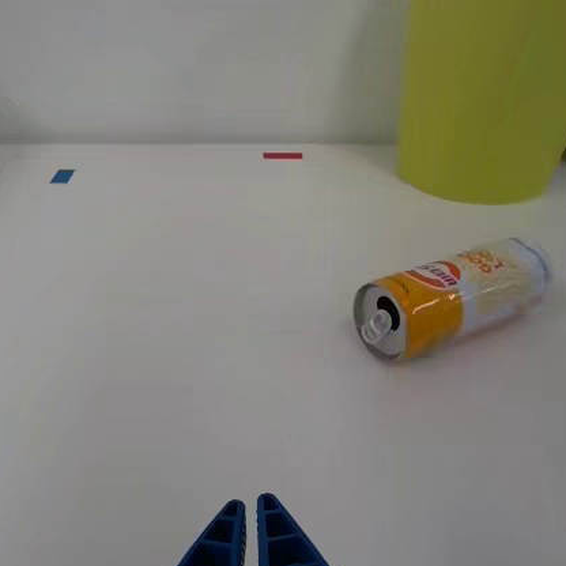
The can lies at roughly 32 centimetres from the camera.
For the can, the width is 5 centimetres.
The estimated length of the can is 14 centimetres.
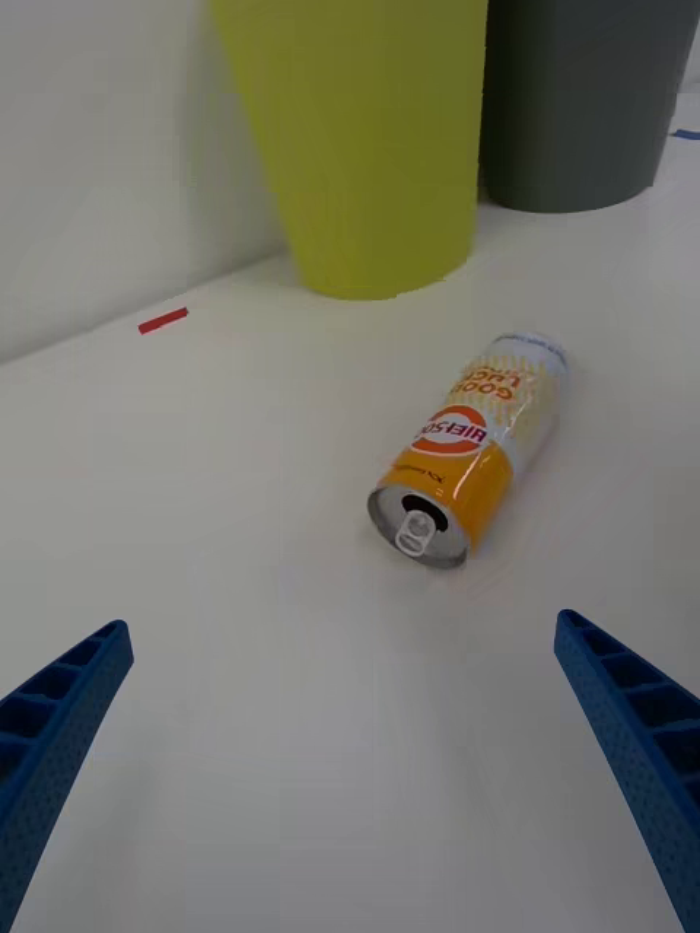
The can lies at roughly 24 centimetres from the camera.
